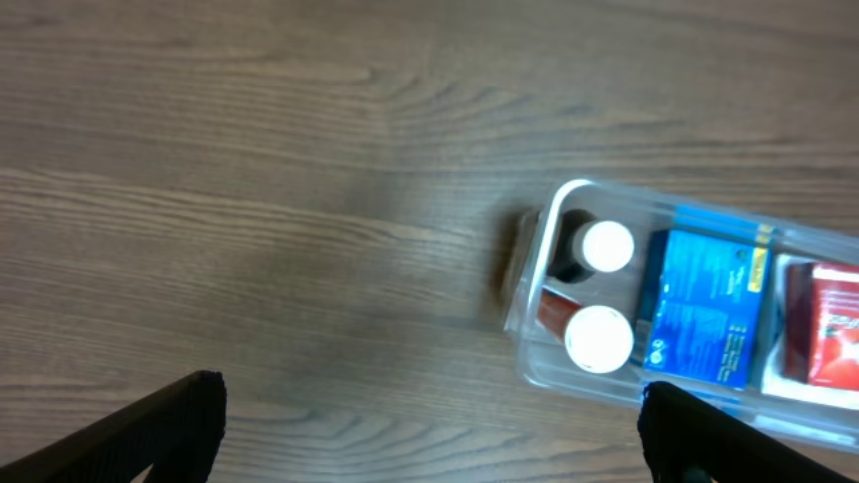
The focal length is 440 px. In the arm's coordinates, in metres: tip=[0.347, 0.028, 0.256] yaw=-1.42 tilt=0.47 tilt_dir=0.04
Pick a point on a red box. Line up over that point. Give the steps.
Red box: pixel (822, 301)
Going straight down, the gripper lands at: (411, 287)
Error right in the picture: about 0.288 m
Error up in the picture: about -0.002 m
Picture right, in the arm's axes = (cos(yaw), sin(yaw)) = (cos(-1.42), sin(-1.42)) = (0.150, -0.989)
Picture up, in the arm's axes = (-sin(yaw), cos(yaw)) = (0.989, 0.150)
Move = error right * picture right + error up * picture up = 0.288 * (0.150, -0.989) + (-0.002) * (0.989, 0.150) = (0.041, -0.285) m
Goal = tip + move = (0.347, 0.028) + (0.041, -0.285) = (0.388, -0.257) m
Length of the move = sqrt(0.041^2 + (-0.285)^2) = 0.288 m
Lined up before the move (within 0.02 m)? 0.288 >= 0.02, so no
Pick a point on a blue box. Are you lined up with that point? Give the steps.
Blue box: pixel (705, 273)
Going straight down, the gripper lands at: (411, 287)
Error right in the picture: about 0.227 m
Error up in the picture: about 0.015 m
Picture right, in the arm's axes = (cos(yaw), sin(yaw)) = (cos(-1.42), sin(-1.42)) = (0.150, -0.989)
Picture up, in the arm's axes = (-sin(yaw), cos(yaw)) = (0.989, 0.150)
Move = error right * picture right + error up * picture up = 0.227 * (0.150, -0.989) + 0.015 * (0.989, 0.150) = (0.049, -0.222) m
Goal = tip + move = (0.347, 0.028) + (0.049, -0.222) = (0.396, -0.194) m
Length of the move = sqrt(0.049^2 + (-0.222)^2) = 0.227 m
Lined up (within 0.02 m)? 0.227 >= 0.02, so no
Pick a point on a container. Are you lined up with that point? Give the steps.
Container: pixel (834, 246)
Going straight down, the gripper lands at: (411, 287)
Error right in the picture: about 0.279 m
Error up in the picture: about 0.036 m
Picture right, in the arm's axes = (cos(yaw), sin(yaw)) = (cos(-1.42), sin(-1.42)) = (0.150, -0.989)
Picture up, in the arm's axes = (-sin(yaw), cos(yaw)) = (0.989, 0.150)
Move = error right * picture right + error up * picture up = 0.279 * (0.150, -0.989) + 0.036 * (0.989, 0.150) = (0.077, -0.271) m
Goal = tip + move = (0.347, 0.028) + (0.077, -0.271) = (0.424, -0.243) m
Length of the move = sqrt(0.077^2 + (-0.271)^2) = 0.282 m
Lined up (within 0.02 m)? 0.282 >= 0.02, so no
